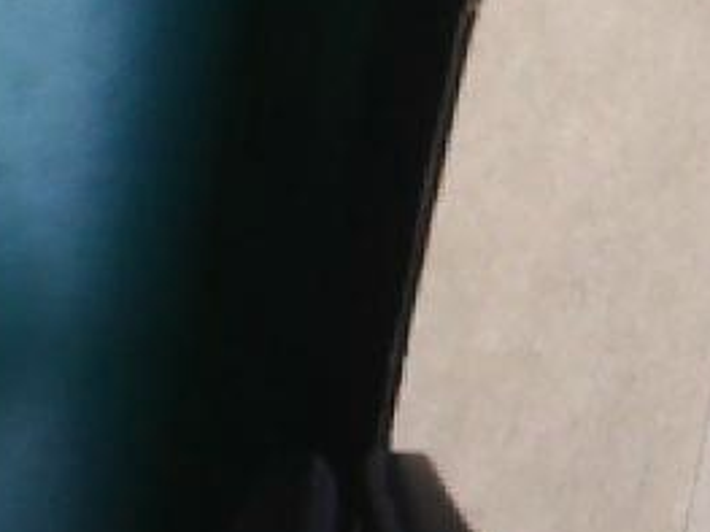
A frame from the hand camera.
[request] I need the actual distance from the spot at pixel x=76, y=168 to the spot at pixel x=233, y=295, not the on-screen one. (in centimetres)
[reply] about 2.6 centimetres
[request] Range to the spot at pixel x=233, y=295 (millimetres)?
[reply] about 162 millimetres
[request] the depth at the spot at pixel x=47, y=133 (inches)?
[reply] about 5.7 inches
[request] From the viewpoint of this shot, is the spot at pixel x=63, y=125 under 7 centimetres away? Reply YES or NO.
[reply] NO
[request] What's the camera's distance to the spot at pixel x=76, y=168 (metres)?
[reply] about 0.147 metres
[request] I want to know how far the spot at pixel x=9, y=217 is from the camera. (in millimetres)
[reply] about 144 millimetres
